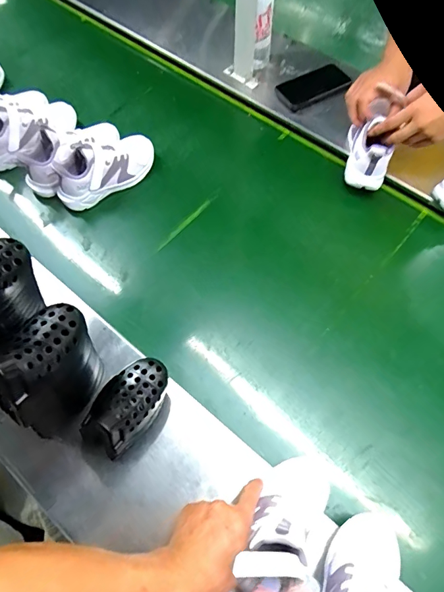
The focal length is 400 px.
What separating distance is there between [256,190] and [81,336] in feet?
1.512

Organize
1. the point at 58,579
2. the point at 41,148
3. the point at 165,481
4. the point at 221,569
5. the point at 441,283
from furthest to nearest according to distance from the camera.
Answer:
the point at 41,148 > the point at 441,283 > the point at 165,481 > the point at 221,569 > the point at 58,579

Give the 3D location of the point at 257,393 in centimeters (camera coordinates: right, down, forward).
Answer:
(5.7, 15.3, 62.6)

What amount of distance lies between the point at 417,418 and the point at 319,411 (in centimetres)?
14.6

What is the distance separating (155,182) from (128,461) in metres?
0.524

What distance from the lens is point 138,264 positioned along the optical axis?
0.735 metres

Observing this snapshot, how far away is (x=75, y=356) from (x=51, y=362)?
3.9 cm

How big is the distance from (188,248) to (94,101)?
0.438 m

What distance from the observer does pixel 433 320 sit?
0.667m

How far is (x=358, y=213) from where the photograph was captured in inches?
29.86

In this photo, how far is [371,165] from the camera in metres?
0.709

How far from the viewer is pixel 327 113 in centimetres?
87.0

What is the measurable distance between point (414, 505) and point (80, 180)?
749 millimetres

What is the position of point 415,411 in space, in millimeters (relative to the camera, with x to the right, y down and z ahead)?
(293, 175, 600)

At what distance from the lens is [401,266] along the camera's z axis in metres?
0.716

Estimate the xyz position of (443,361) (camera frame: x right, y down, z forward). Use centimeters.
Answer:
(35.4, 10.5, 63.3)

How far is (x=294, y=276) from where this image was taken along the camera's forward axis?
0.695 meters

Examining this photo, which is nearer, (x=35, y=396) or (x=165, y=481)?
(x=35, y=396)

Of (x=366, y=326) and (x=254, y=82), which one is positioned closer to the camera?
(x=366, y=326)

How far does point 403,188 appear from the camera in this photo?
78.5 centimetres

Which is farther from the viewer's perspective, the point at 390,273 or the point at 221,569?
the point at 390,273

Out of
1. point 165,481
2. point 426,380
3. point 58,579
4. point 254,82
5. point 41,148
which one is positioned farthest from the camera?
point 254,82

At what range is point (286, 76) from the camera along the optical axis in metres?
0.902
